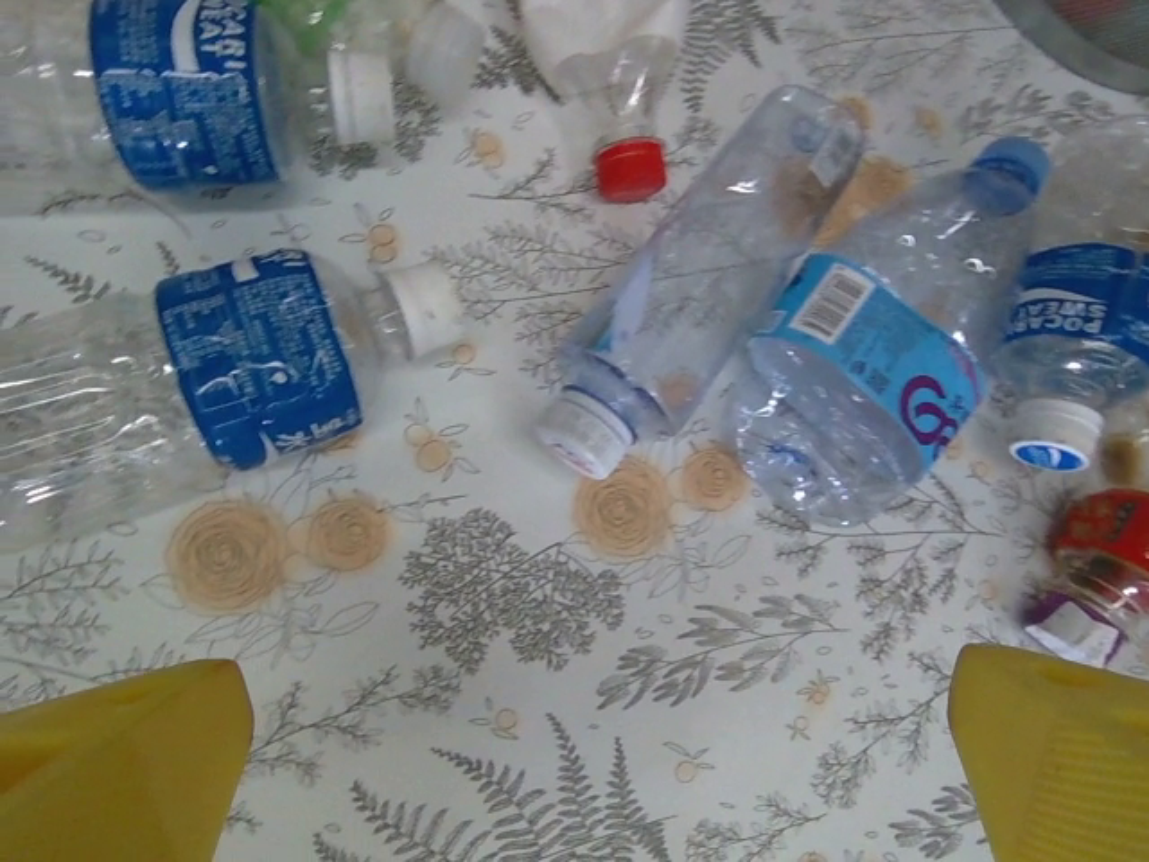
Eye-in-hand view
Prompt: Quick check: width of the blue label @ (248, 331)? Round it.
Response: 5 cm wide.

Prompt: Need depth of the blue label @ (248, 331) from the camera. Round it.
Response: 20 cm.

